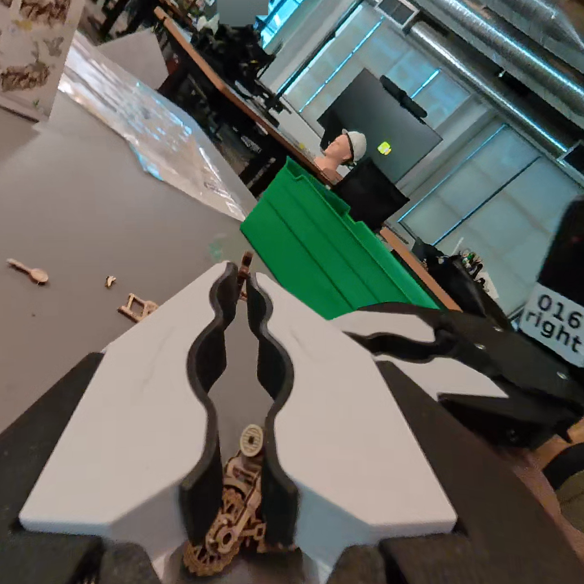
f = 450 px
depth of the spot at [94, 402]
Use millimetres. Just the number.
80
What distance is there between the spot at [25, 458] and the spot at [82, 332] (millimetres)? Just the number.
168
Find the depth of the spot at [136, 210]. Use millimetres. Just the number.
376
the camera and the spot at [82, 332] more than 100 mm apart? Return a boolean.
True
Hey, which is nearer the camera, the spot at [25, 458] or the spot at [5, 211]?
spot at [25, 458]
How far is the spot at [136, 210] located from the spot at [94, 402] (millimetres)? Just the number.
323
